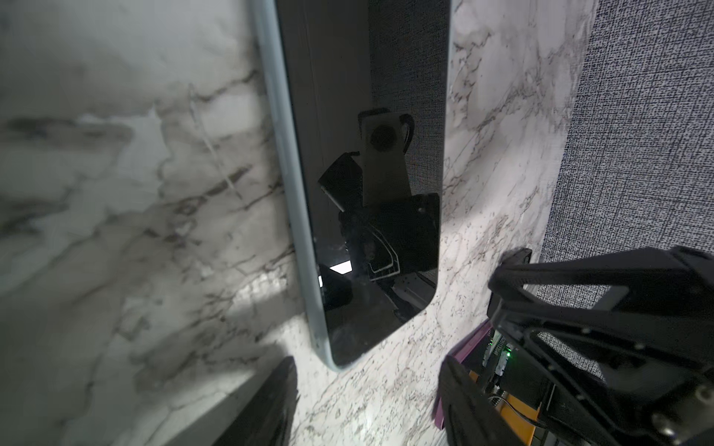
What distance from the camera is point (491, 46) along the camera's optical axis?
161 mm

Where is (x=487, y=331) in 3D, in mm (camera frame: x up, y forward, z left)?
(-114, 297, -144)

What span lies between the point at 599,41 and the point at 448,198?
53.3 cm

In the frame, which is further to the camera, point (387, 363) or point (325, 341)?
point (387, 363)

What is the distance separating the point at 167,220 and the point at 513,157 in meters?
0.277

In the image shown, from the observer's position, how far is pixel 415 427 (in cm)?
21.8

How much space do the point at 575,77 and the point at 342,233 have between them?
0.482 metres

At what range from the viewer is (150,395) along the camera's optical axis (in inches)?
2.60

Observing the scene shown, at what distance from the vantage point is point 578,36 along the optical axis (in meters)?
0.330

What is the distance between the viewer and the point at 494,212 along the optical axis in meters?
0.242

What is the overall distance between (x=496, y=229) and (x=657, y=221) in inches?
17.45

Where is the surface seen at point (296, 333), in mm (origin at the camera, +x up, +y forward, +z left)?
(-38, 98, 27)

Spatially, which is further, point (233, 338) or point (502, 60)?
point (502, 60)

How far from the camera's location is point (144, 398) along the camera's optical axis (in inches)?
2.56

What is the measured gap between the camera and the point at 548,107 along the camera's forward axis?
0.994 ft

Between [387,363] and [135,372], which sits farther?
[387,363]

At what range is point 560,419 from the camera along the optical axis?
32.6cm

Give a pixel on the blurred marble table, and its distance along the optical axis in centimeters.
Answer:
(266, 301), 8.5 centimeters
